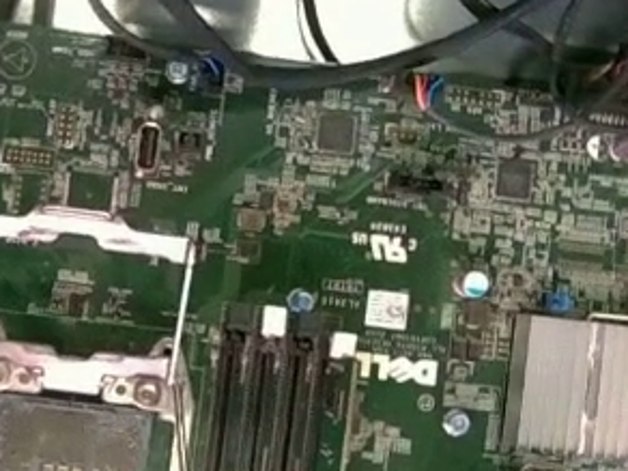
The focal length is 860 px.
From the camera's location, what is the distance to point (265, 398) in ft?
0.862

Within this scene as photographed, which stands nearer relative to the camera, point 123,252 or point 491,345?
point 123,252

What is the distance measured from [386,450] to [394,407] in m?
0.014

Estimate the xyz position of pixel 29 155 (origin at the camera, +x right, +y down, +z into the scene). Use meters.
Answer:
(-0.088, -0.025, 0.256)

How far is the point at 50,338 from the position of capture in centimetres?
25.5

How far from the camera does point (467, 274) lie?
279 millimetres

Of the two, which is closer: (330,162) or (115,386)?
(115,386)

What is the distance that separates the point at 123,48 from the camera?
26.0cm

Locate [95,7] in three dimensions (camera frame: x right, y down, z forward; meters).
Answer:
(-0.068, -0.072, 0.263)

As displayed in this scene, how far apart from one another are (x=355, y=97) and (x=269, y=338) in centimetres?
8.2

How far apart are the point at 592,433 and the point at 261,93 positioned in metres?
0.146

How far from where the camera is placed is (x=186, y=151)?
0.265 metres

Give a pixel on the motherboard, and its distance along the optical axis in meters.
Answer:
(390, 181), 0.277 meters

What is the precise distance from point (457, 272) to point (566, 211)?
41 millimetres

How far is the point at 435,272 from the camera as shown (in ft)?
0.916

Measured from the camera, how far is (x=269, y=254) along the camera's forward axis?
269mm

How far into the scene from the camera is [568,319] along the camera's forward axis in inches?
10.93
